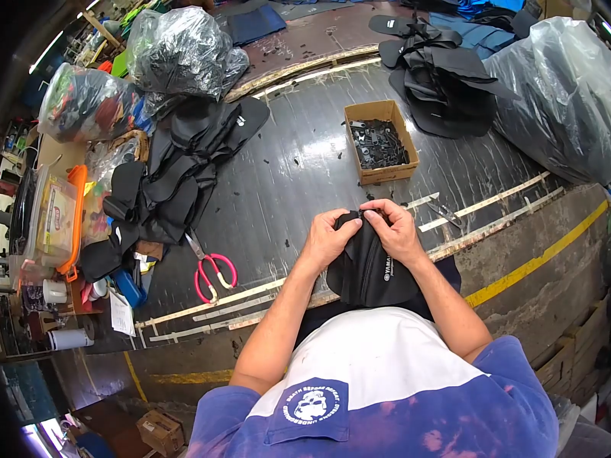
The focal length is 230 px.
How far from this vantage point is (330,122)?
540 mm

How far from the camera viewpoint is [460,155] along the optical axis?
45.7 cm

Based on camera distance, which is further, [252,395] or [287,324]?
[287,324]

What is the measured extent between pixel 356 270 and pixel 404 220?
0.429 feet

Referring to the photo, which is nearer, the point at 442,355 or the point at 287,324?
the point at 442,355

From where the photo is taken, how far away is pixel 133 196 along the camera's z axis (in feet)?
1.747

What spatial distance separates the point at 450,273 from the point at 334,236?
0.381 m

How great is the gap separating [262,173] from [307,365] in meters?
0.426

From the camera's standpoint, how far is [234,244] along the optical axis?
1.727 ft

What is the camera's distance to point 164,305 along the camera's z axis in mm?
540

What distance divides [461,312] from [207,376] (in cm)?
158.9

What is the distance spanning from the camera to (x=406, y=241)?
383 millimetres

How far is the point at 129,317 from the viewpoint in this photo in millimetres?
536

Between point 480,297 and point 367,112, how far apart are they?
117.7cm

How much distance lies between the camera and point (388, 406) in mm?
185

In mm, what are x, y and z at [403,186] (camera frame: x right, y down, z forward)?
(213, -96, 476)

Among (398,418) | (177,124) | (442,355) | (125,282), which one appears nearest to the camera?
(398,418)

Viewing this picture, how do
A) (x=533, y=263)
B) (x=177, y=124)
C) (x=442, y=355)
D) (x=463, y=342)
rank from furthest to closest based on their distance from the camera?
(x=533, y=263) → (x=177, y=124) → (x=463, y=342) → (x=442, y=355)

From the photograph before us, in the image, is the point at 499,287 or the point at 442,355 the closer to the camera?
the point at 442,355

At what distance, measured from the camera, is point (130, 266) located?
536 millimetres

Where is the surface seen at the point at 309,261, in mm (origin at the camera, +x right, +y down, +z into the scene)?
(7, 55, 400)

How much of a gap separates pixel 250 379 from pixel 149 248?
450 mm

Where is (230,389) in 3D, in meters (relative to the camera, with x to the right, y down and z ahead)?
(-0.129, 0.254, 0.296)
